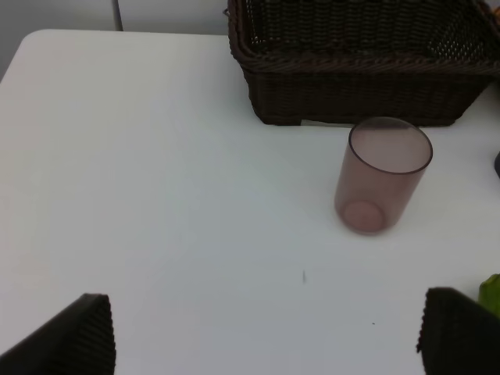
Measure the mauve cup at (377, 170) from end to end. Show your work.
Actual size ≈ 10.6 cm
Endpoints: (347, 226), (404, 121)
Apparent size = √((404 - 347)² + (226 - 121)²) = 119 px
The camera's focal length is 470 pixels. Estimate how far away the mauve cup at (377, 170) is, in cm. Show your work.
Distance = focal length · actual size / apparent size = 470 · 10.6 / 119 = 41.9 cm
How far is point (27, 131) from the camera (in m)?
0.510
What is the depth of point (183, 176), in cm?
48.3
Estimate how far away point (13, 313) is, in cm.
37.8
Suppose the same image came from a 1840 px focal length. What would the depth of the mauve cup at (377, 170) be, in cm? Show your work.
Distance = focal length · actual size / apparent size = 1840 · 10.6 / 119 = 163.9 cm
